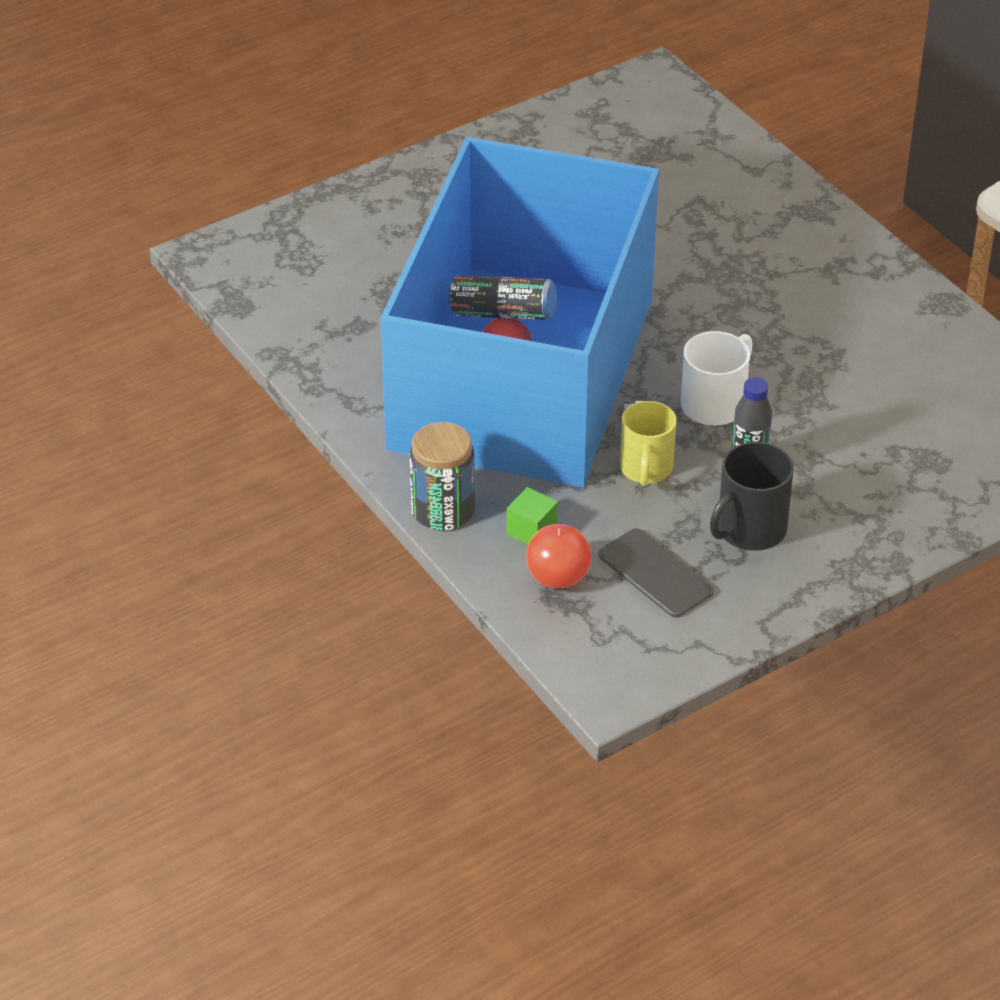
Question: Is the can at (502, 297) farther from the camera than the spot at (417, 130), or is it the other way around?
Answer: spot at (417, 130)

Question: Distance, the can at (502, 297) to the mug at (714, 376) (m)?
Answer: 0.29

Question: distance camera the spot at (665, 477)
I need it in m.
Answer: 3.36

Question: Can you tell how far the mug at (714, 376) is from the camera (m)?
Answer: 3.37

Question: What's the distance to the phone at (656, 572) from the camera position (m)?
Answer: 3.23

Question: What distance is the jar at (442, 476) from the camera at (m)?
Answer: 3.22

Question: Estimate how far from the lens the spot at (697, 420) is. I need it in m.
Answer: 3.43

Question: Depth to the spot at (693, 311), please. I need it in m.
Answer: 3.59

